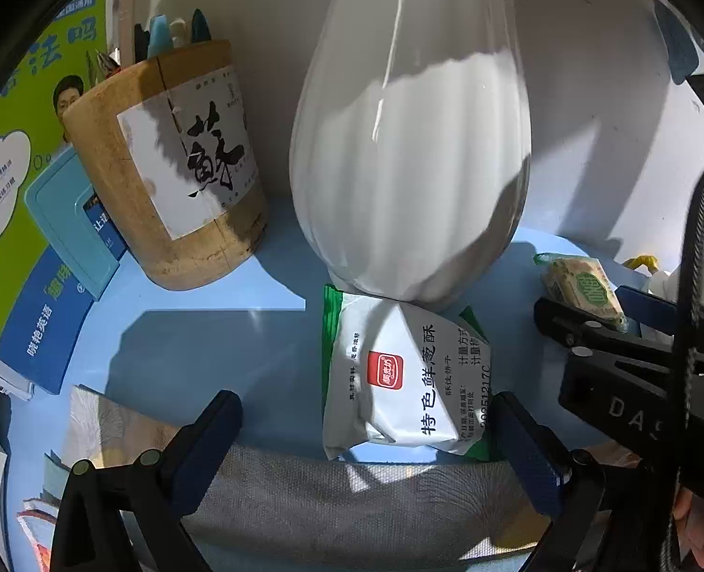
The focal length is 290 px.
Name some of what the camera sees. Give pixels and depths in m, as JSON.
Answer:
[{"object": "grey cloth", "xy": [360, 496], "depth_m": 0.083}, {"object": "white vase", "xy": [407, 166], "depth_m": 0.066}, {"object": "blue tabletop", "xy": [194, 337], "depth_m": 0.130}, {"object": "wooden pen holder", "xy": [170, 166], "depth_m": 0.097}]

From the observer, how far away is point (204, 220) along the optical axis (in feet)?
0.409

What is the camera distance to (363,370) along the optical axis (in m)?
0.089

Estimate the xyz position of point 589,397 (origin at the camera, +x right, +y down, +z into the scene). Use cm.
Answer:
(7.0, 3.1, 5.9)

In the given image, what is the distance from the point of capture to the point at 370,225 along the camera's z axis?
0.079m

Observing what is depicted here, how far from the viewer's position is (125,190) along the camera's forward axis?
9.4cm

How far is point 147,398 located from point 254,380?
59 millimetres

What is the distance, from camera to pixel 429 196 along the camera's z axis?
0.070 meters

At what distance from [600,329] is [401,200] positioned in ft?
0.307

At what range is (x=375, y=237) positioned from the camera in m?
0.081

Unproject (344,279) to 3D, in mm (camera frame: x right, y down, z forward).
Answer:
(-3, -3, 112)

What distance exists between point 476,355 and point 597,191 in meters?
0.155

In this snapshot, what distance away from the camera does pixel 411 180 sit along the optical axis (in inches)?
2.67

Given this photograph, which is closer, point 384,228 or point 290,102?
point 384,228

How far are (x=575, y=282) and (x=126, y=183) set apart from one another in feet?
0.728

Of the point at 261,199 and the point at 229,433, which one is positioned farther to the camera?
the point at 261,199

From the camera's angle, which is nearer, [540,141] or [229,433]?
[229,433]

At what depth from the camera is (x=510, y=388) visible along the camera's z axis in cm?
10.8
